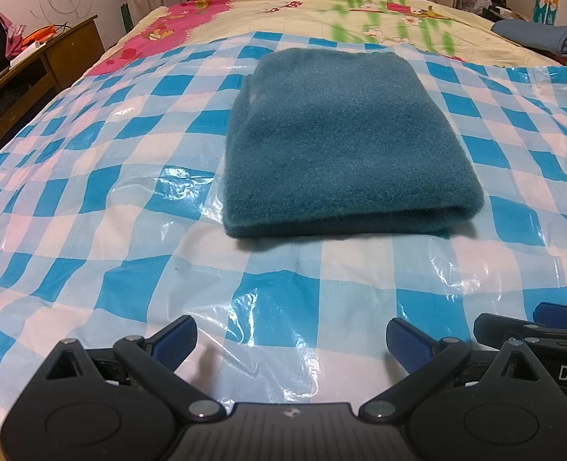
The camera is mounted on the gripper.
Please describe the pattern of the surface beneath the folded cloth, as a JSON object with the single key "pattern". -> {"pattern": "checked"}
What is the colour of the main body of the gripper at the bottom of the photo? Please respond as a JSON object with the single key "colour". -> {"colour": "black"}
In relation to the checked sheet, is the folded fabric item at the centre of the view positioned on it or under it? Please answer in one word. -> On
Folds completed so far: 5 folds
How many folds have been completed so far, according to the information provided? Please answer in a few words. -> 5 folds
How far does the camera sit from the spot at pixel 341,148 (mm)? No need to be exact. Just the number. -> 225
